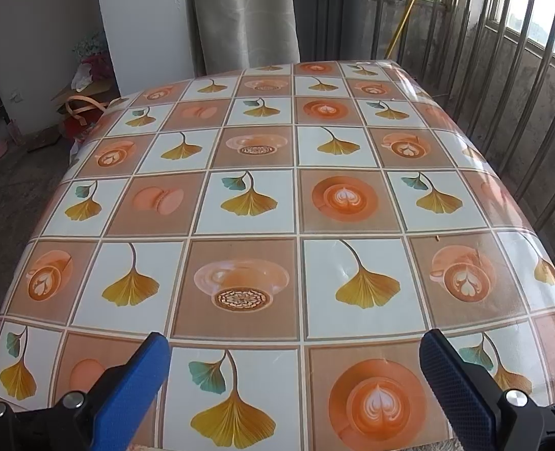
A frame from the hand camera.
(1) Say which is nearer to the lens: the surface at (209, 258) or the surface at (220, 182).
Solution: the surface at (209, 258)
(2) Does the glossy plastic tablecloth at (254, 210) or the surface at (74, 362) sit farther from the camera?
Solution: the glossy plastic tablecloth at (254, 210)
(3) How do the surface at (189, 67) and the surface at (499, 395) compare, which is closer to the camera?
Solution: the surface at (499, 395)
(4) The surface at (254, 136) is how far from the camera?
Solution: 39.2 cm
